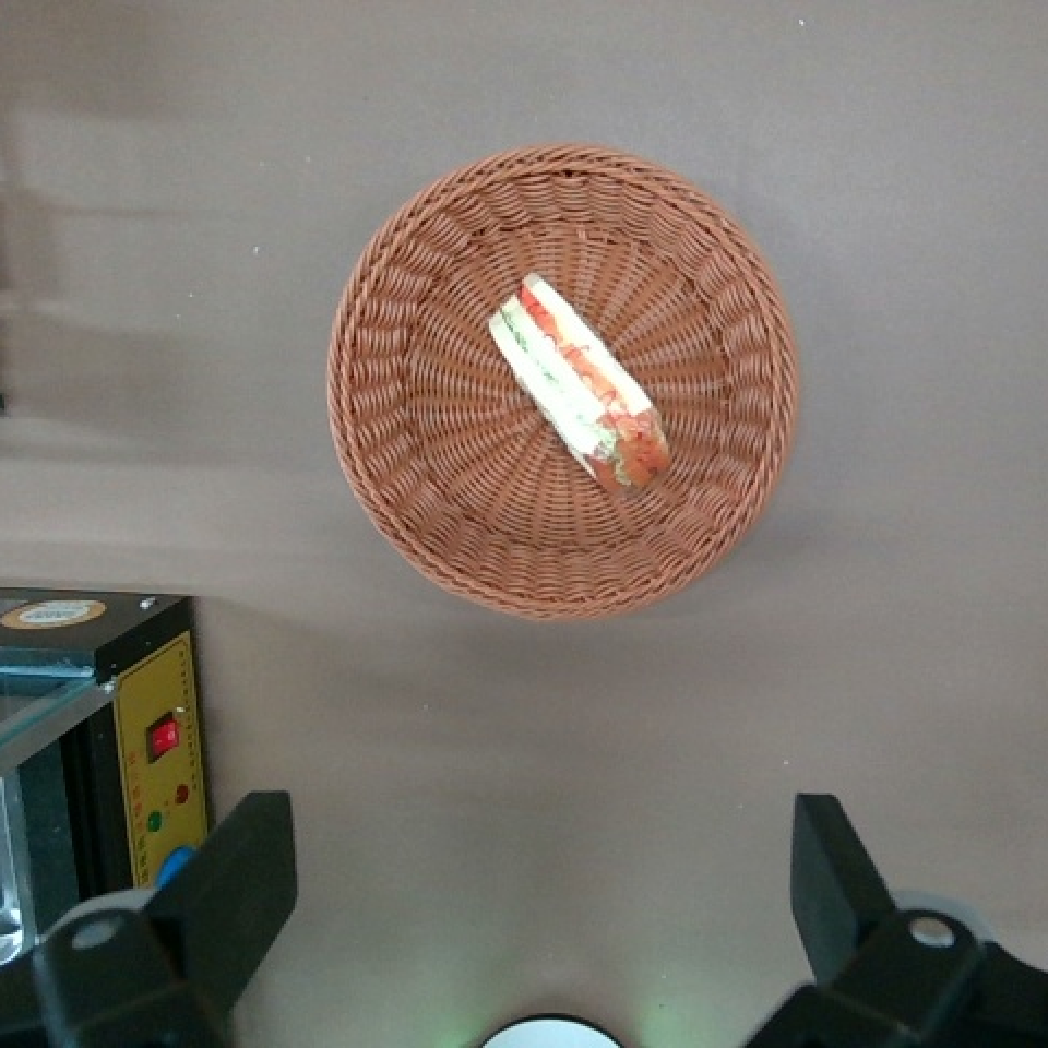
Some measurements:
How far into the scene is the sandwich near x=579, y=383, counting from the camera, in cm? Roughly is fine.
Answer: I'd estimate 48 centimetres.
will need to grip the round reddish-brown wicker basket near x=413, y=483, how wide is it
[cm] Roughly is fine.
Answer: About 29 centimetres across.
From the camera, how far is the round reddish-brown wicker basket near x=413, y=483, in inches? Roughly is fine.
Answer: Around 23 inches.
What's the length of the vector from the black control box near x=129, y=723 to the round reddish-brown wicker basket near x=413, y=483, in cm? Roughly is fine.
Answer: Estimated: 24 centimetres.
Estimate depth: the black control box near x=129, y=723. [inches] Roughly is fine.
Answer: 22 inches or so.
